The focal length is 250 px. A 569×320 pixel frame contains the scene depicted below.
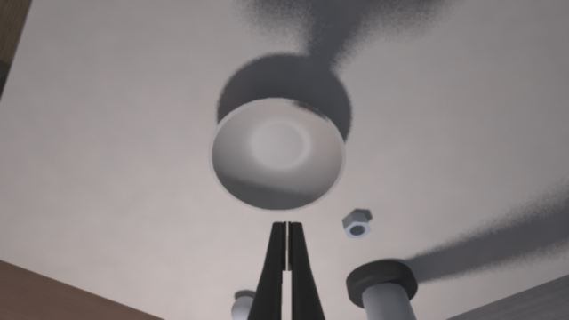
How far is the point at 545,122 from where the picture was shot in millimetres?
216

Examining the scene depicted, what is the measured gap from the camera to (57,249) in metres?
0.314

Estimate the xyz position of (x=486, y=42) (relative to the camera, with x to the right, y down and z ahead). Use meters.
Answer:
(0.144, -0.084, 0.181)

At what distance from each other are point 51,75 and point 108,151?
72mm

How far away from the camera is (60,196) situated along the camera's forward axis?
265mm

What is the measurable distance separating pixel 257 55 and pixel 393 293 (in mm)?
305

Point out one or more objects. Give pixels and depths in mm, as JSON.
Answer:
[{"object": "bowl", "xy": [276, 155], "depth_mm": 231}, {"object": "nut", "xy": [357, 229], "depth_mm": 283}, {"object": "bulb", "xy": [241, 308], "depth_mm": 346}]

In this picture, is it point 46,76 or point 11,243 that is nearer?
point 46,76

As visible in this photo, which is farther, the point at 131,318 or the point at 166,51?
the point at 131,318

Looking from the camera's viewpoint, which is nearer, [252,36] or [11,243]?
[252,36]

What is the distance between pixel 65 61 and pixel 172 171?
116 mm

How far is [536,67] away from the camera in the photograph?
0.190 meters

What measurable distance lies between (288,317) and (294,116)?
0.355 m

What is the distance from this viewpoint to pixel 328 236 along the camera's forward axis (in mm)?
298

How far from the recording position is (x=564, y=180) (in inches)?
9.88

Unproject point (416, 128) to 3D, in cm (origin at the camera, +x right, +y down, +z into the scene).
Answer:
(11.4, -2.7, 21.9)

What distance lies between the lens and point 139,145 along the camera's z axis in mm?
230

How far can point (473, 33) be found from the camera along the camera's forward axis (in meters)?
0.178
